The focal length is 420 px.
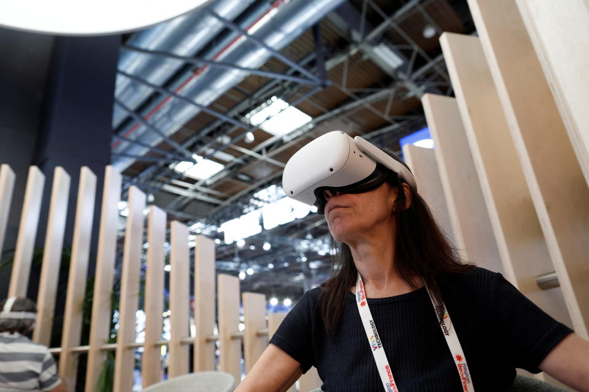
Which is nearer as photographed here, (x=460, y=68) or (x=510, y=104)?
(x=510, y=104)

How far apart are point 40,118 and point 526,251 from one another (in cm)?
437

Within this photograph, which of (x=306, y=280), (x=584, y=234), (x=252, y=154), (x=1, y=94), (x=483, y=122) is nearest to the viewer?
(x=584, y=234)

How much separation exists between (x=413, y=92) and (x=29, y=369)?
552 cm

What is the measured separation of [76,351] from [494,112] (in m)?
2.84

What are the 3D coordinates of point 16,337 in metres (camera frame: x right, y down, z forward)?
(-1.52, 0.77, 2.27)

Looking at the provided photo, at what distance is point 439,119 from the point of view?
66.5 inches

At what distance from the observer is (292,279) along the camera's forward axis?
16156 mm

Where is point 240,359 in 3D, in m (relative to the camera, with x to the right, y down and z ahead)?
(-0.28, 0.85, 2.15)

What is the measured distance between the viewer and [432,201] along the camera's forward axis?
5.49ft

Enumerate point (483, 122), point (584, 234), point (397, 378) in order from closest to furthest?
point (397, 378), point (584, 234), point (483, 122)

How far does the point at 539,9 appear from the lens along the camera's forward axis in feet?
3.17

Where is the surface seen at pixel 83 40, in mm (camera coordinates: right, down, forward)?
(-2222, -1640, 4375)

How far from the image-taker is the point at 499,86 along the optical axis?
1.30m

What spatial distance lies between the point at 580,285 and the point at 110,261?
275 centimetres

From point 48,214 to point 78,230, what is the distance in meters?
0.84

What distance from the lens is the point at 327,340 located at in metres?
0.94

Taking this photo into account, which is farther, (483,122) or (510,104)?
(483,122)

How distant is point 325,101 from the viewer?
268 inches

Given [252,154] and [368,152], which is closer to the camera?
[368,152]

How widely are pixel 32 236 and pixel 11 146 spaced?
1.31 metres

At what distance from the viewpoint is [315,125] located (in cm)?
716

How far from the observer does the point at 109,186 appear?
9.95 feet
